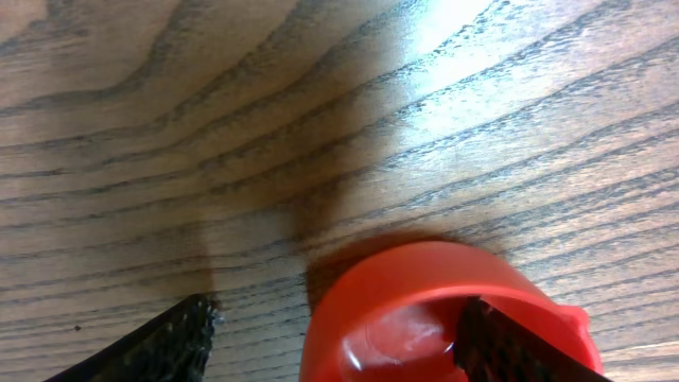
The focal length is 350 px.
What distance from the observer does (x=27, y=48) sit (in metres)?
0.076

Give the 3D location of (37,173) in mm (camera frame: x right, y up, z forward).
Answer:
(-76, 5, 85)

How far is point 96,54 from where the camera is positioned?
7.7 centimetres

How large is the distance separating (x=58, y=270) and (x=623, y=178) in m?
0.151

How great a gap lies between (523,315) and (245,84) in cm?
9.0

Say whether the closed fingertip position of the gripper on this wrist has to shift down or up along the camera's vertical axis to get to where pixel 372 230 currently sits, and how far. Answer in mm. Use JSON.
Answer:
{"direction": "up", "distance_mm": 24}

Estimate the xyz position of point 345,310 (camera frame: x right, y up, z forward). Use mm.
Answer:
(1, -28, 80)

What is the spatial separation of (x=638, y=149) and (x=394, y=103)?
0.061 metres

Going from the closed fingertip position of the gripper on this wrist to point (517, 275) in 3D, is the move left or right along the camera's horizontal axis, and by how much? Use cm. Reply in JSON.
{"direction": "right", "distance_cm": 4.5}

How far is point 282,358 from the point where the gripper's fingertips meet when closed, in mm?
25

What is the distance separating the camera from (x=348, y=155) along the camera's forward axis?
8.4 cm

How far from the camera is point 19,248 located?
0.092 metres

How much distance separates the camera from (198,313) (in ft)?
0.292

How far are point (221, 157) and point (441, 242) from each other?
60 millimetres

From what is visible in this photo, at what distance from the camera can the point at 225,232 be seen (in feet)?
0.296

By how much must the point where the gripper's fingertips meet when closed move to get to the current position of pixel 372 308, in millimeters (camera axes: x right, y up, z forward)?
(8, 8, -20)

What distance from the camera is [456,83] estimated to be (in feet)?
0.257

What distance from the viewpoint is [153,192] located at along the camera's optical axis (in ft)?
0.284

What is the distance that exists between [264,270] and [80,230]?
0.163 feet

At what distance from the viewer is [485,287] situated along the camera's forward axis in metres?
0.075

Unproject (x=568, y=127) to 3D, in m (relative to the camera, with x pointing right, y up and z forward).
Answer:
(0.054, 0.015, 0.082)

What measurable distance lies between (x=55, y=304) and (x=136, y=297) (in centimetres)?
2.4
